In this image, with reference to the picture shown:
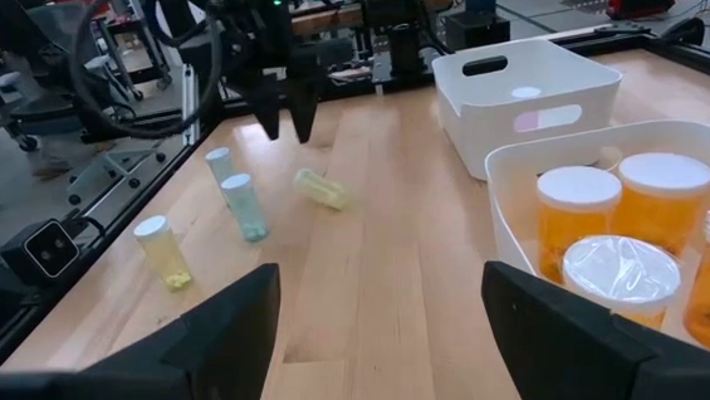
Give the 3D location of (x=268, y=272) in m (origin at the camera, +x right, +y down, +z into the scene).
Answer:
(-0.021, 0.017, 0.098)

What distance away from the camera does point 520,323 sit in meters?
0.086

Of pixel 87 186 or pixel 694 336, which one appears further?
pixel 87 186

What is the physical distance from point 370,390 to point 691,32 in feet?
2.235

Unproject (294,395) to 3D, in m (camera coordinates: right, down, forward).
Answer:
(-0.036, 0.117, 0.239)

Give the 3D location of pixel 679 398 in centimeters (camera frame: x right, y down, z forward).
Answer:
(4.1, 2.5, 5.0)

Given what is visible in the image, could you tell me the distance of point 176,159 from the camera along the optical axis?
0.619 m

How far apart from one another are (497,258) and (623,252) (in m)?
0.116

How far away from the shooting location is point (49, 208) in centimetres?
261.1

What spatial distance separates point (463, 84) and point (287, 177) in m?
0.254

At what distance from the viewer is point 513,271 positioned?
0.097 metres

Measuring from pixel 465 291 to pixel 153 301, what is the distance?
255mm

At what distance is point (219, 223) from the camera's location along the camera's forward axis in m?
0.433

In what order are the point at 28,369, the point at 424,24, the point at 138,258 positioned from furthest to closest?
the point at 424,24 → the point at 138,258 → the point at 28,369

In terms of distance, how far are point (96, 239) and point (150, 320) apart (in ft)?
0.583

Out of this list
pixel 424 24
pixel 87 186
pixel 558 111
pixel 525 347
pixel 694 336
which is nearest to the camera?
pixel 525 347

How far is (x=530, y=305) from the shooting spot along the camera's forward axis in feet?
0.271

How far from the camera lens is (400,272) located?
0.316 m

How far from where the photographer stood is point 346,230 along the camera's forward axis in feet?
1.237

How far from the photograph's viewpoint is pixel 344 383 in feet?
0.789

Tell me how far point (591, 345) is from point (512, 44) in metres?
0.515

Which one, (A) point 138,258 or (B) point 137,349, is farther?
(A) point 138,258

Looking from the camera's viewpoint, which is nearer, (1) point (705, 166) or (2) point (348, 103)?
(1) point (705, 166)
